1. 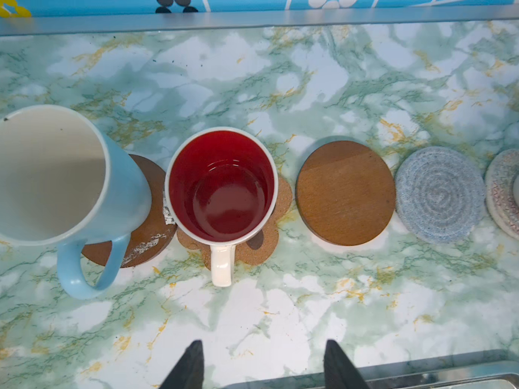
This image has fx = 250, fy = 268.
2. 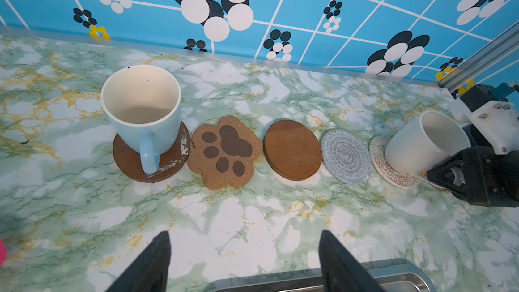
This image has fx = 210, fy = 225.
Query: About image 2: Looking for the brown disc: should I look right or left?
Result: Left
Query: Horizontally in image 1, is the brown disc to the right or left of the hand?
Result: Right
